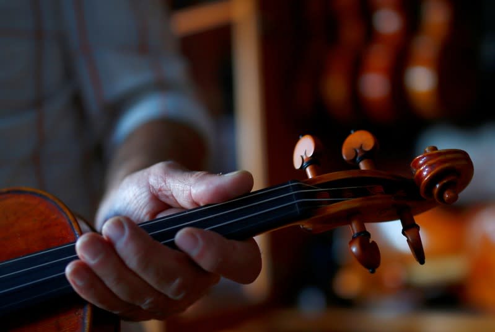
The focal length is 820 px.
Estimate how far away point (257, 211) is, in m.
0.49
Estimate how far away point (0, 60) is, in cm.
70.3
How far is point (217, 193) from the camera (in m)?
0.50
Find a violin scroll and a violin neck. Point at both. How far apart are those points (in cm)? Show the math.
Violin scroll: pixel (379, 192), depth ≈ 50.9 cm
Violin neck: pixel (236, 214), depth ≈ 49.5 cm
Difference in the image plane ≈ 8.9 cm
Depth difference = 50.9 - 49.5 = 1.4 cm
Straight-line distance = √(difference in the image plane² + depth difference²) = √(8.9² + 1.4²) = 9.0 cm
